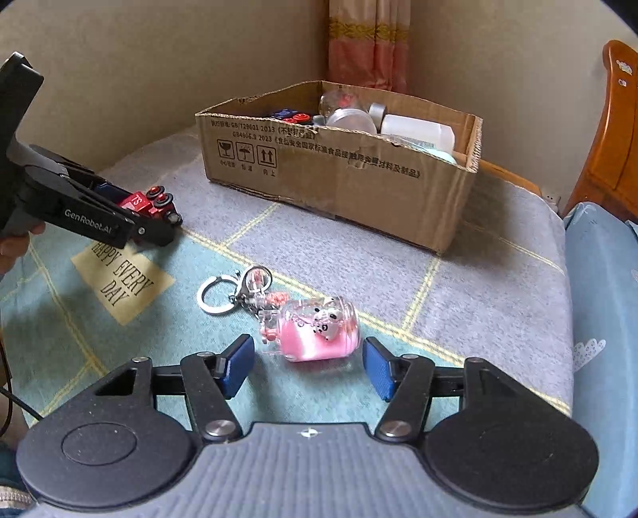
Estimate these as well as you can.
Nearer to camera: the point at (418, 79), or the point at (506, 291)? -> The point at (506, 291)
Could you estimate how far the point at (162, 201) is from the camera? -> 22.2 cm
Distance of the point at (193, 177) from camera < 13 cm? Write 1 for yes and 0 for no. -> 0
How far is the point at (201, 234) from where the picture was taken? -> 23.3 cm
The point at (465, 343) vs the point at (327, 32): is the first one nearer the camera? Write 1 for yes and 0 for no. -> 1
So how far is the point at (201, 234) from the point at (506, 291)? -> 25.0 cm
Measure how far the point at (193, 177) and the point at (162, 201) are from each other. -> 9.3 cm
